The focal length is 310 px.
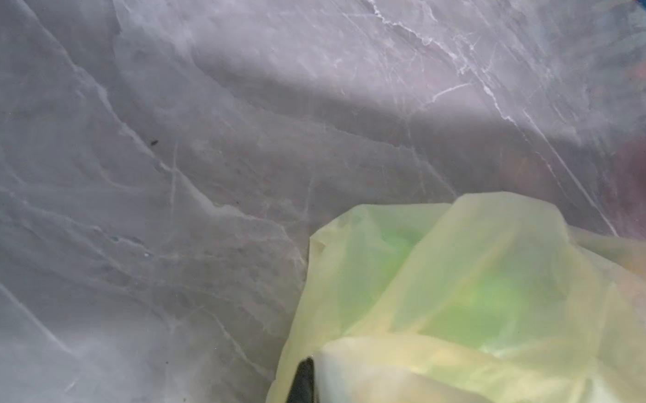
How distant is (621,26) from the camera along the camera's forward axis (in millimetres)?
347

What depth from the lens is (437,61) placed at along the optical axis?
222 millimetres

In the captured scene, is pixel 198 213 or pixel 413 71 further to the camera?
pixel 413 71

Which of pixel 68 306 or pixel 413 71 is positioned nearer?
pixel 68 306

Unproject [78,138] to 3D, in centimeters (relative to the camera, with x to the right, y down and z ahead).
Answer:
(-10.4, -2.5, 13.0)

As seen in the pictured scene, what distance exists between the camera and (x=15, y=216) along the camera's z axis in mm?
120

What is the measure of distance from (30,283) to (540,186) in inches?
13.06

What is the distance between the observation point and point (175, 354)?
0.139 meters

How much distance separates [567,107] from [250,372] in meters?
0.337

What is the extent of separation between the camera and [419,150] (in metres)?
0.209

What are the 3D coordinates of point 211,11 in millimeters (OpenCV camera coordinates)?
(-57, -91, 158)

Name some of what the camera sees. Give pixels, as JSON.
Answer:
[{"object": "bag", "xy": [469, 281]}]

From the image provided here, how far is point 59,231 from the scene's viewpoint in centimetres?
12.5

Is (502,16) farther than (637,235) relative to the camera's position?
No

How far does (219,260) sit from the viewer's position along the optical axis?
5.90 inches

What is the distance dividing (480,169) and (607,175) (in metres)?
0.183

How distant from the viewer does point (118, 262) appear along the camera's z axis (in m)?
0.133

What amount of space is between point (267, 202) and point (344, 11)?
0.401 ft
